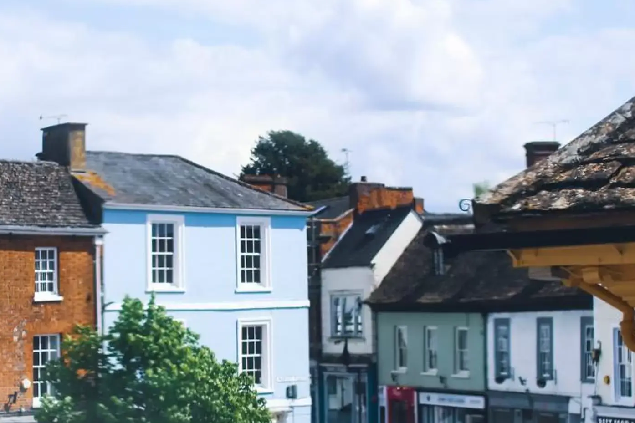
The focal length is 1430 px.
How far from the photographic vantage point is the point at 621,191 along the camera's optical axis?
6.95 metres

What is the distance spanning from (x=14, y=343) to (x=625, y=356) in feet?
61.8

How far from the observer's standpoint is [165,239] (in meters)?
41.4

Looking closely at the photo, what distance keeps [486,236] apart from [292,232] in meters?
37.0

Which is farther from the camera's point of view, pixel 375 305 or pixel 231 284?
pixel 375 305

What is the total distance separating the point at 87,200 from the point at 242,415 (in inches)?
449

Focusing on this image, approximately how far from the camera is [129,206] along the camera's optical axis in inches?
1588

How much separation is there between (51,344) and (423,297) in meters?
19.9

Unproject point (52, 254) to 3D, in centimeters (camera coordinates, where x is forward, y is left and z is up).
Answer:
(3919, 733, -120)

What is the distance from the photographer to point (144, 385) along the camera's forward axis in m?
31.1

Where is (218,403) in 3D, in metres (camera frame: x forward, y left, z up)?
(30.68, 2.13, -4.13)

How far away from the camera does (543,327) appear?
162ft

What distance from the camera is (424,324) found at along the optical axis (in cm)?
5571

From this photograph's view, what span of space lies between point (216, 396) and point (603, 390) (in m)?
18.5

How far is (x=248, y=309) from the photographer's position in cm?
4272

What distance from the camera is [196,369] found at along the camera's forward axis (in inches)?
1226

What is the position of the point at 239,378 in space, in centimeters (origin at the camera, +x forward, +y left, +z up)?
(3241, 177, -379)

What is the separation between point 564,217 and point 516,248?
28cm

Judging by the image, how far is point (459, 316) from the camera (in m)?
53.7
